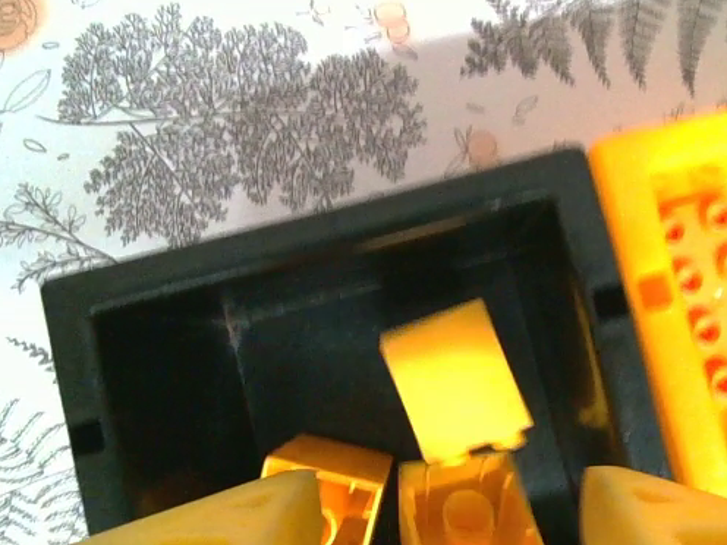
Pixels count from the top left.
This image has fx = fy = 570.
Input: gripper has to go right for the black bin at pixel column 131, row 345? Reply YES or NO.
Output: NO
Input: Is the black bin at pixel column 131, row 345 still farther away than 1 in along the line the tool tip is pointing? Reply YES or NO.
Output: YES
